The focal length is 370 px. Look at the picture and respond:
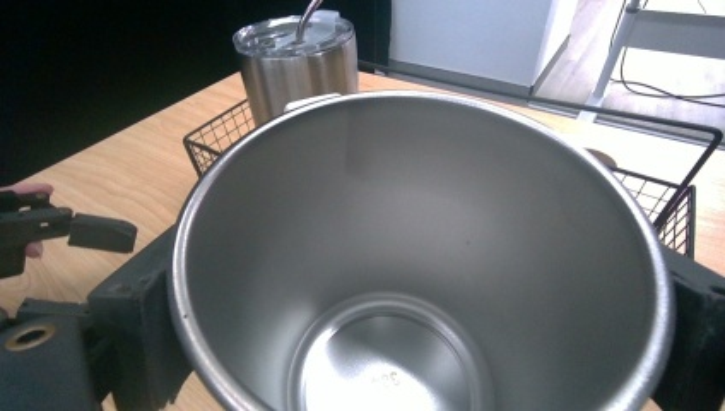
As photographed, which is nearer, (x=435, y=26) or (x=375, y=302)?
(x=375, y=302)

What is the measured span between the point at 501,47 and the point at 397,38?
0.57m

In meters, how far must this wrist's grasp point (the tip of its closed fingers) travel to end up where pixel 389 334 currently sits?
0.03

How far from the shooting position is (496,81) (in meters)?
1.93

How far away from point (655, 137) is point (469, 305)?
0.46 metres

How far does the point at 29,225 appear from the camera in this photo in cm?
23.1

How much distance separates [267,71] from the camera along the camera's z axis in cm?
24.6

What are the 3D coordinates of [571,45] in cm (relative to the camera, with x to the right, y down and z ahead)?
(135.4, -102.8, 237.9)

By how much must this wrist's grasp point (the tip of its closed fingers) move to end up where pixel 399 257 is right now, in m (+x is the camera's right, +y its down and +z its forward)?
(0.003, 0.010, 0.005)

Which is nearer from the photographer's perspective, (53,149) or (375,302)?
(375,302)

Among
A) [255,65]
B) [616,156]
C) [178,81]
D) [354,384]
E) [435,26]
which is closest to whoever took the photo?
[354,384]

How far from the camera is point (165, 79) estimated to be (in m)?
0.93

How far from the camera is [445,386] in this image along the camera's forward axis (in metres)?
0.10

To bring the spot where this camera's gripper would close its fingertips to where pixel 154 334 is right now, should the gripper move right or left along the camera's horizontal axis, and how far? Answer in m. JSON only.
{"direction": "left", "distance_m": 0.044}

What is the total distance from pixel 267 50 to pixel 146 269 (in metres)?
0.22

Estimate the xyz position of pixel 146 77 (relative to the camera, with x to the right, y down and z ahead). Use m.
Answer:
(-0.523, -0.308, 0.896)

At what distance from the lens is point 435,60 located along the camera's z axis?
2043mm

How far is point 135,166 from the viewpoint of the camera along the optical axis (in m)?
0.45

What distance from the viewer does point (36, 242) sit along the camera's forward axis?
0.24 m

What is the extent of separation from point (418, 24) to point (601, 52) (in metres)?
1.22

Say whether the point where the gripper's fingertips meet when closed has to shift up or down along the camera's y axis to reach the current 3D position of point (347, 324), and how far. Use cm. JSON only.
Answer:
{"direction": "down", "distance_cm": 3.1}

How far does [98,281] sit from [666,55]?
2912mm

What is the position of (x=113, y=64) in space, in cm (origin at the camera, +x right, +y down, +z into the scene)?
(-55.6, -31.5, 82.7)

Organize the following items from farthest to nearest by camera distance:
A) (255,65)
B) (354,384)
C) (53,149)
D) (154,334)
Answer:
(53,149)
(255,65)
(354,384)
(154,334)

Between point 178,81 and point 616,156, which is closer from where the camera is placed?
point 616,156

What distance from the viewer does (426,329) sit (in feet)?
0.38

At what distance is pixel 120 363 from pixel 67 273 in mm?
350
